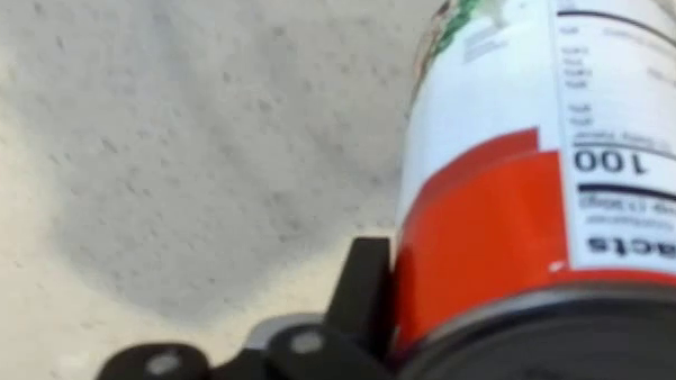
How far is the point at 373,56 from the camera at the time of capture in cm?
27.6

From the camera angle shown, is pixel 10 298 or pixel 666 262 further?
pixel 10 298

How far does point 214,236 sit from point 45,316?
0.084 meters

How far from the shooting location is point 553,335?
122 millimetres

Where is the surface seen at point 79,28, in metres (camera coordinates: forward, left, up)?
(0.270, 0.081, 0.051)

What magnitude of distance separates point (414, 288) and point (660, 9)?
0.309ft

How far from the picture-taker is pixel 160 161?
11.97 inches

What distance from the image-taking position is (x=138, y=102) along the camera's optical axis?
0.944 ft

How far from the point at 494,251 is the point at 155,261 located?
0.751 feet

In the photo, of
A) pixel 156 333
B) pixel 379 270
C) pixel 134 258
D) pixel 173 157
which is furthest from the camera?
pixel 156 333

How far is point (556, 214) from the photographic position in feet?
0.425

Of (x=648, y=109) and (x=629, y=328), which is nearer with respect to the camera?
(x=629, y=328)

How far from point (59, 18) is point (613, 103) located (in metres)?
0.187

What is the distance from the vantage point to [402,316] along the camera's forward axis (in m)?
0.138

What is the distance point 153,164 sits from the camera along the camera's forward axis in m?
0.305

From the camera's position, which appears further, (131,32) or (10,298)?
(10,298)

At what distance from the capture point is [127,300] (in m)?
0.350

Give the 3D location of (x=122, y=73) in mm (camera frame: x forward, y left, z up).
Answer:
(281, 71, 39)

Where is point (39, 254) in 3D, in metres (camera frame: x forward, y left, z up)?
(0.332, 0.114, -0.025)

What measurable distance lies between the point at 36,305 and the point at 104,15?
14.1 cm

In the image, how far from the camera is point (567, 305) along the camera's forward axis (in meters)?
0.119

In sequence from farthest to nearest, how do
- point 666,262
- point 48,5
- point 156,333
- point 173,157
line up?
point 156,333 > point 173,157 > point 48,5 > point 666,262

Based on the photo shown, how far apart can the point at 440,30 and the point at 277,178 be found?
127 mm
